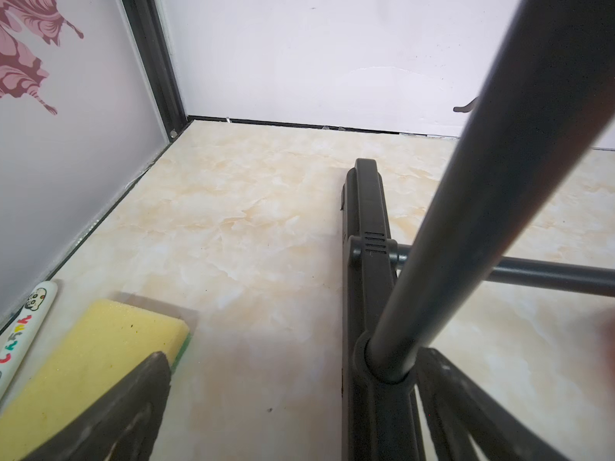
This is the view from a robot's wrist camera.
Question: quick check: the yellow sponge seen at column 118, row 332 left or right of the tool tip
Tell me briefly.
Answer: Left, judging by the image.

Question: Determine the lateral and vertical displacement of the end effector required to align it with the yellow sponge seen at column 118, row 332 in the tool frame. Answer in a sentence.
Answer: The gripper should go 0.108 m to the left and 0.045 m down.

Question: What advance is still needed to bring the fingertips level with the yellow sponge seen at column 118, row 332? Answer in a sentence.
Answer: The yellow sponge seen at column 118, row 332 is 0.054 m ahead.

